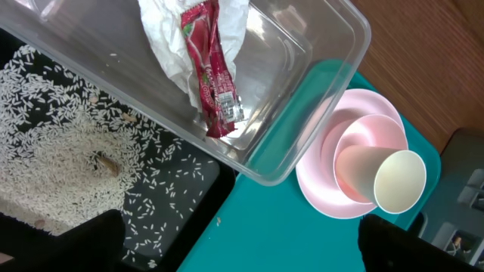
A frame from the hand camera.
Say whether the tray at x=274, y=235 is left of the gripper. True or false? False
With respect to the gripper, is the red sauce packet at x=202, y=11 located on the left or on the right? Left
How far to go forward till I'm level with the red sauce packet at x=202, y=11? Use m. Around 0.20 meters
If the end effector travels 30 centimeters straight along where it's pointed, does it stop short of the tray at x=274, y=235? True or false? False
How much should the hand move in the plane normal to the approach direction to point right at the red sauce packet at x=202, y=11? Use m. 0.04 meters to the left, then 0.08 meters up
